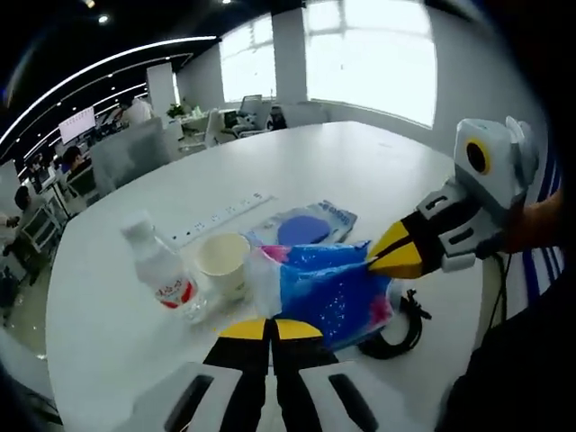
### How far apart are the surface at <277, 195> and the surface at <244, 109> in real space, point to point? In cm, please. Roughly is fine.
about 272 cm

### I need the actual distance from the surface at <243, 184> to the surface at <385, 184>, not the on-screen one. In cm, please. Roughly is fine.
about 40 cm

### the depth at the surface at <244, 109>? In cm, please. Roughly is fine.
about 249 cm

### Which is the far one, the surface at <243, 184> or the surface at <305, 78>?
the surface at <305, 78>

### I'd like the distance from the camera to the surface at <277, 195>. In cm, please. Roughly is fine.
about 46 cm

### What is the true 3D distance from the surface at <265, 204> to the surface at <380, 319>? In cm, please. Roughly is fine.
about 35 cm

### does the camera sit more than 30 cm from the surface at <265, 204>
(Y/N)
Y

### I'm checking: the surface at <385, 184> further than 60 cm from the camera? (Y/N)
N

